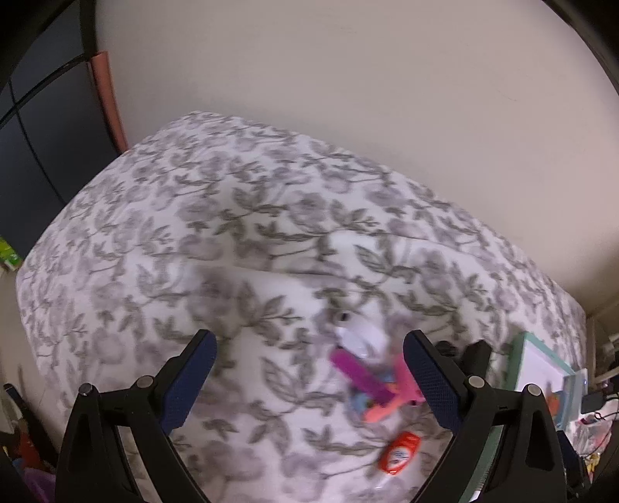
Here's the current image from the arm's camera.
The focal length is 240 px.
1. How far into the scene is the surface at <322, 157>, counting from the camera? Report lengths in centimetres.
roughly 42.0 centimetres
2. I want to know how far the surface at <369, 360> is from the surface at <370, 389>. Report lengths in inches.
roughly 1.7 inches
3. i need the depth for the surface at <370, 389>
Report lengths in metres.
roughly 0.201 metres
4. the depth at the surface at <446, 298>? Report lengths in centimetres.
roughly 28.5 centimetres
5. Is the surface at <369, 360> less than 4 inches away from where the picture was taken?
no
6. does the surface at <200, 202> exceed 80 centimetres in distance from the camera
no
